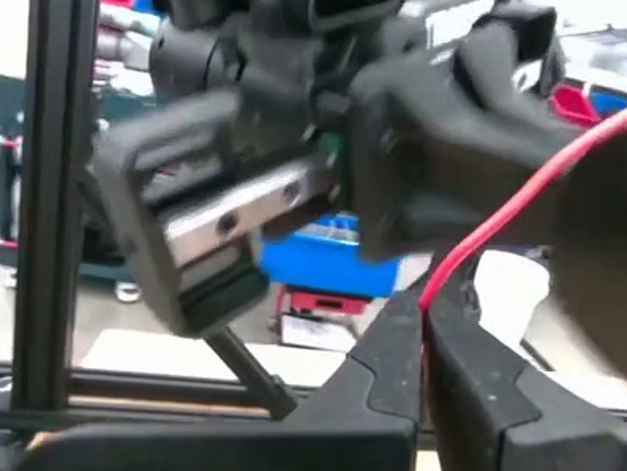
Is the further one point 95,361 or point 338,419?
point 95,361

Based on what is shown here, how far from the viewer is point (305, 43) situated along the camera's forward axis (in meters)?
0.149

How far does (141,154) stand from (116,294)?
2.402 meters

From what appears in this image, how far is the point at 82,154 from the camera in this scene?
40.6 centimetres

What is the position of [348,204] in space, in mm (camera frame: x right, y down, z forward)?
(11, -9, 157)

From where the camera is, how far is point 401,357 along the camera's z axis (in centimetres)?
7.5

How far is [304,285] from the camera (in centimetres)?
198.7

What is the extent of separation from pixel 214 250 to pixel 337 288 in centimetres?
186.7

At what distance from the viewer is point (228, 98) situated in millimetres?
128

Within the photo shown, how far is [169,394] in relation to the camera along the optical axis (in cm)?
52.1

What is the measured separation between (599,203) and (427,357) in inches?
1.90

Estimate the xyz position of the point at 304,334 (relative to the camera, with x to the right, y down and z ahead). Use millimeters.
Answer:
(-31, 386, 2025)

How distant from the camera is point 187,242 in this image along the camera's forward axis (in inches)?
4.98

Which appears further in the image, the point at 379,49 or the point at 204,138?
the point at 379,49

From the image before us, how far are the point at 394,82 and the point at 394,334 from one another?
7.5cm

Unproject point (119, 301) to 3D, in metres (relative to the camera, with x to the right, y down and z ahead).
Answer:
(-0.828, 0.282, 2.317)

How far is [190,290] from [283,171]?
4.0cm

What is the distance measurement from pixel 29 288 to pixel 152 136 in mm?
368

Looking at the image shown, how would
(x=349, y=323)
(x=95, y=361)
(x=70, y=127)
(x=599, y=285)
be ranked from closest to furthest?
1. (x=599, y=285)
2. (x=70, y=127)
3. (x=95, y=361)
4. (x=349, y=323)

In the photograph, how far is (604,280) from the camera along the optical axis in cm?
10.0

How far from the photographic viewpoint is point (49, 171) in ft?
1.321

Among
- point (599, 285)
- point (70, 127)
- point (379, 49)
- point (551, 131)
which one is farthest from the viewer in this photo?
point (70, 127)

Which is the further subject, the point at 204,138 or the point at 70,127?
the point at 70,127
